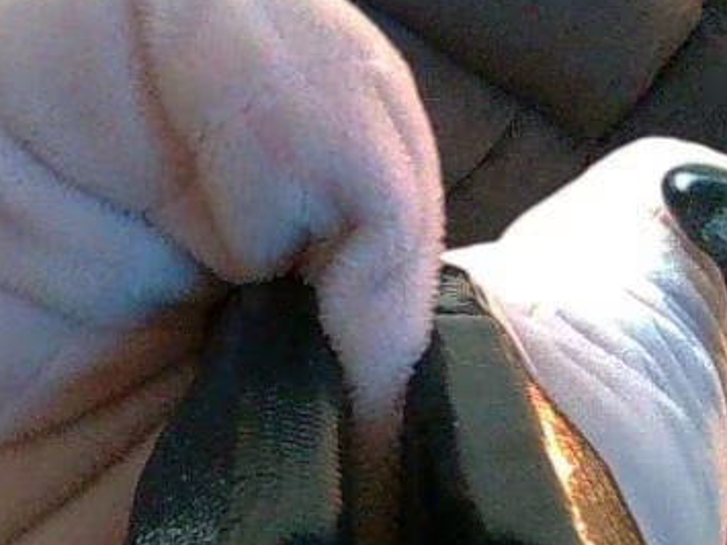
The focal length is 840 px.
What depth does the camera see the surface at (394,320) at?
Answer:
From the lens, the surface at (394,320) is about 7.0 centimeters away.
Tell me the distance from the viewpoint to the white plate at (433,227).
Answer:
This photo doesn't show any white plate.
